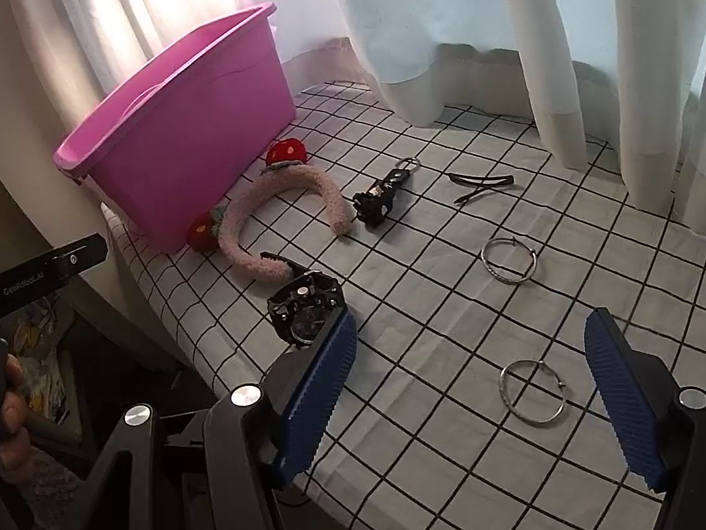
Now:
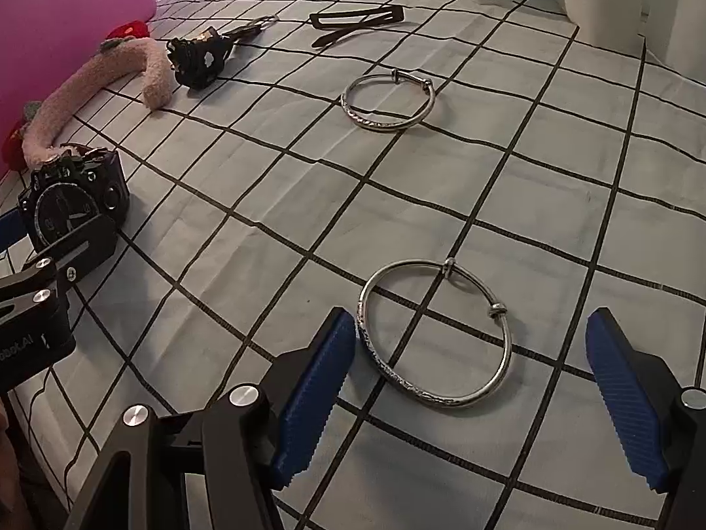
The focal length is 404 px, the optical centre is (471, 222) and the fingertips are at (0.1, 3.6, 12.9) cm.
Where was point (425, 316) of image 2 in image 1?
[529, 385]
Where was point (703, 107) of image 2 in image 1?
[700, 258]
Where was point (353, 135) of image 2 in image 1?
[492, 283]
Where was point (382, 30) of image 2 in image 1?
[500, 192]
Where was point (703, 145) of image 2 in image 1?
[691, 290]
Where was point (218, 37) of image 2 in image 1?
[386, 189]
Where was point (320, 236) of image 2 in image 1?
[479, 344]
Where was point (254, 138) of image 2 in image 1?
[430, 278]
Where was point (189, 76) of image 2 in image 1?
[368, 219]
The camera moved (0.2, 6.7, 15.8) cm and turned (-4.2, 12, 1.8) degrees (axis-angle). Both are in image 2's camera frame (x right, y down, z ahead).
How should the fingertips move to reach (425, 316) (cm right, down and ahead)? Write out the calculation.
In image 1: (529, 385)
Lens distortion: too large to triangulate
Depth: about 12.6 cm
Right of the camera = (x - centre x) * depth / focal length = (425 - 471) * 12.6 / 404 = -1.4 cm
Down from the camera = (y - centre y) * depth / focal length = (316 - 222) * 12.6 / 404 = 2.9 cm
From the fingertips = (right, down, depth) - fingertips = (-1.4, 2.9, 12.6) - (0.1, 3.6, 12.9) = (-1.5, -0.7, -0.3) cm
Between the fingers? yes
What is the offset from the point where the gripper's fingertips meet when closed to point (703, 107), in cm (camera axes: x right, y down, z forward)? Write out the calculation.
In image 1: (700, 258)
Lens distortion: too large to triangulate
Depth: about 19.6 cm
Right of the camera: about 13.2 cm
Down from the camera: about -6.5 cm
From the fingertips = (right, down, depth) - fingertips = (13.2, -6.5, 19.6) - (0.1, 3.6, 12.9) = (13.1, -10.1, 6.7) cm
Between the fingers? no
